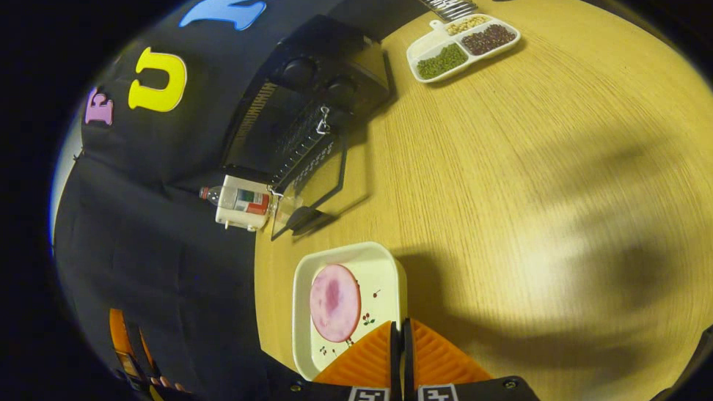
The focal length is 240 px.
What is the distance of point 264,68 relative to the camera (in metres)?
0.237

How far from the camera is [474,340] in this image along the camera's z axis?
132mm

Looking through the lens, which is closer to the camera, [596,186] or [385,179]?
[596,186]

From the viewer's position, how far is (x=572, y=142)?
0.372 ft

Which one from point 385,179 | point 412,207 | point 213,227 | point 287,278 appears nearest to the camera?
point 412,207

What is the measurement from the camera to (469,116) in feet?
0.665

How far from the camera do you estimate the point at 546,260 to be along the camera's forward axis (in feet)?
0.369

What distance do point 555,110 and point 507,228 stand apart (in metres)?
0.124

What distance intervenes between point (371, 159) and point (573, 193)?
24.9 cm

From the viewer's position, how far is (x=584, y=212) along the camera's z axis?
0.098m

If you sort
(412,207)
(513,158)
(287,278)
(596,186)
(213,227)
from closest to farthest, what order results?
(596,186) → (513,158) → (412,207) → (287,278) → (213,227)

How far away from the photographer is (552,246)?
112 millimetres

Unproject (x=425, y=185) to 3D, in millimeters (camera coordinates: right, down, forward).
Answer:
(67, -18, 226)

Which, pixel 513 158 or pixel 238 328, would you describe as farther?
pixel 238 328

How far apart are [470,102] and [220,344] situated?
1.201 metres

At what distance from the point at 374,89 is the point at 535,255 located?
28.9 cm

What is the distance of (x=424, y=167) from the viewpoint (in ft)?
0.767

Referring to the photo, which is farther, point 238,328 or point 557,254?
point 238,328

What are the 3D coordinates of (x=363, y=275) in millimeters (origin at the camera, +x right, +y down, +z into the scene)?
(4, 69, 183)

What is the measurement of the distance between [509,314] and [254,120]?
456mm

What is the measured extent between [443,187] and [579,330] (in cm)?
17.9

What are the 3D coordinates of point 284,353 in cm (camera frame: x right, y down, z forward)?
(-18.7, 38.6, 41.6)

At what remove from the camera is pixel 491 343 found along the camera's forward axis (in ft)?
0.393
